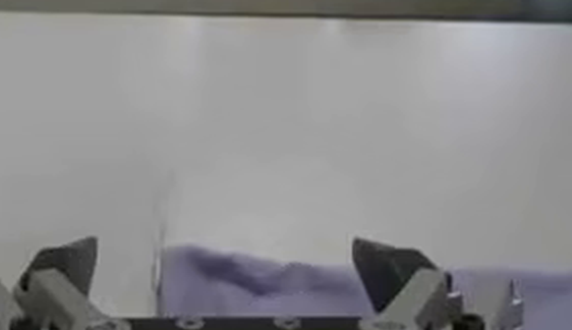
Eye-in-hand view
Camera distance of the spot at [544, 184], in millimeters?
Around 335mm
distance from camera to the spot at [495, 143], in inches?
Around 14.1in
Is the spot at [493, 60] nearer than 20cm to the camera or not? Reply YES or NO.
NO
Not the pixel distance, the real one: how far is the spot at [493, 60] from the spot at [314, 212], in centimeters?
Around 18.9cm
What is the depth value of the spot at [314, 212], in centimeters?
Around 30.2cm
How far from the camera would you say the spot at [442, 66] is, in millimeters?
Around 414mm
